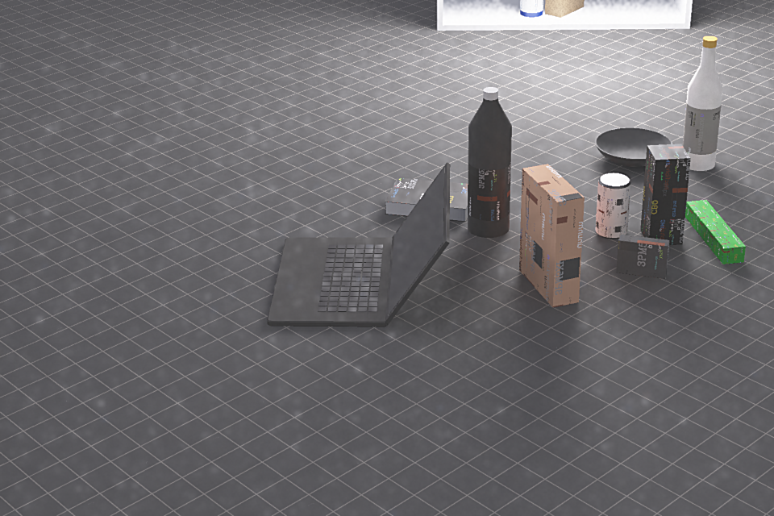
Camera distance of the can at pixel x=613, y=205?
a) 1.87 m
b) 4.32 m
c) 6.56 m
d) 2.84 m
d

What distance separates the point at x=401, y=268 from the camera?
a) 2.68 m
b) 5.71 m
a

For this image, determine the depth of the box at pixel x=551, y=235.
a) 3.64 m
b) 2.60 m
b

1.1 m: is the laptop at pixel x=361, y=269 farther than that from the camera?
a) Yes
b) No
a

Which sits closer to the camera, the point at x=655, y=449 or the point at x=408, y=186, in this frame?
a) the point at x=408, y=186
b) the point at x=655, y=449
b

